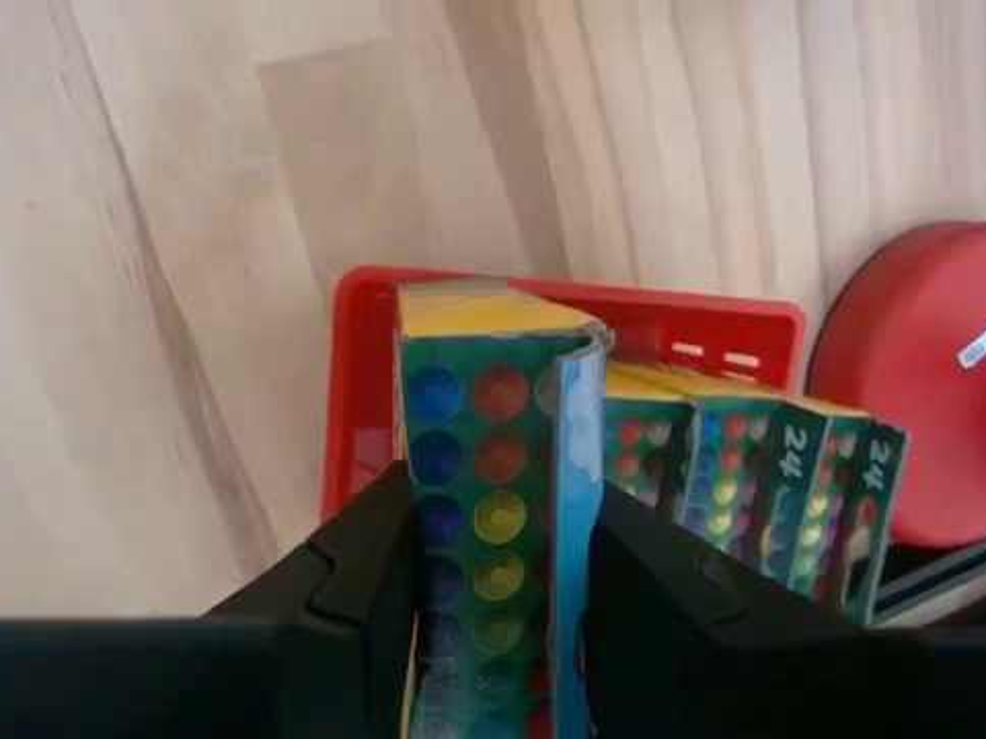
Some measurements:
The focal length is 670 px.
Gripper needs to go left or right to reach the red basket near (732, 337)? Reply in plain English.
=> Right, no doubt.
gripper pushed 70 mm where it points... still short of the red basket? True or false?
=> True.
